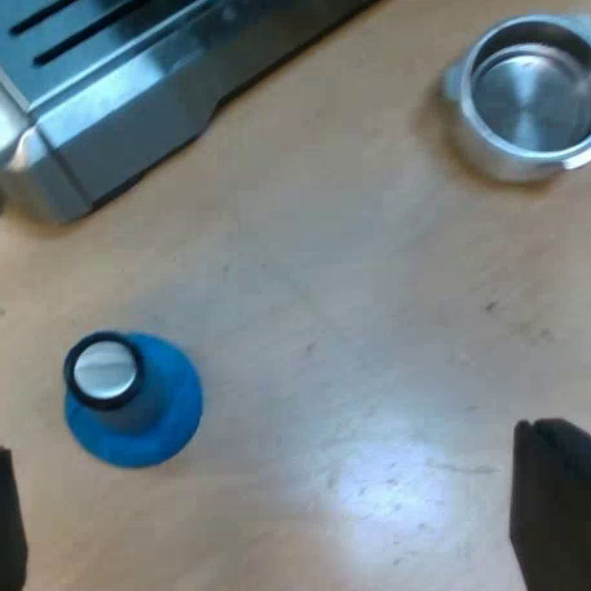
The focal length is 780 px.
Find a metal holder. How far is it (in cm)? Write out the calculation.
Pixel: (538, 97)
Opposite edges: (524, 16), (565, 169)
Apparent span = sqrt((565 - 524)**2 + (169 - 16)**2) = 158 px
Actual span ~ 6.2 cm
Depth = focal length * actual span / apparent span = 780 * 6.2 / 158 = 30.6 cm
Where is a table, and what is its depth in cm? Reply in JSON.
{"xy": [379, 333], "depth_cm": 30.8}
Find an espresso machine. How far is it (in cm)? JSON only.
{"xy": [122, 75], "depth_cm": 27.7}
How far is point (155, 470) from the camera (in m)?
0.293
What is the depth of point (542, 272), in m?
0.316
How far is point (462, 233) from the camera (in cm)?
32.0
